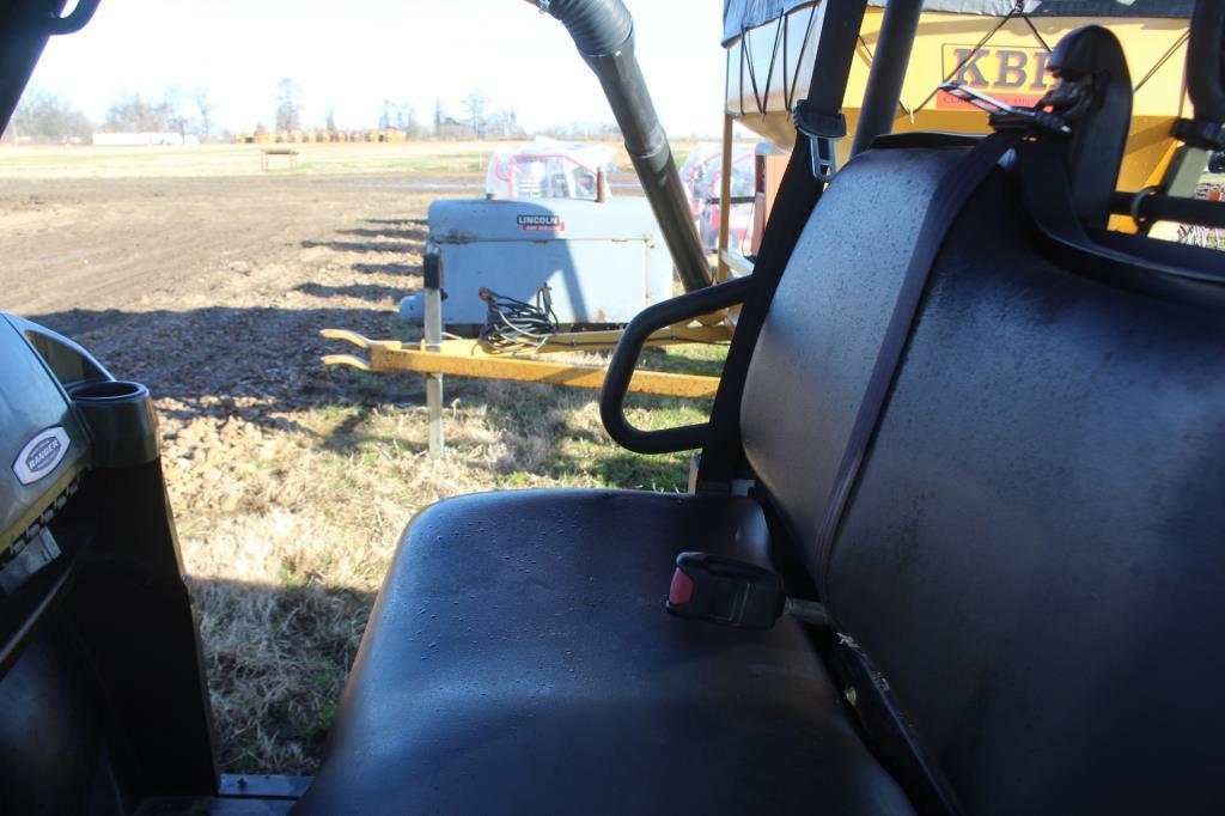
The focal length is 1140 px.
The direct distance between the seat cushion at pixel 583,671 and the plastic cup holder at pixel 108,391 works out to 22 inches.
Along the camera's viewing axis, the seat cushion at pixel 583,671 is 42 inches out.
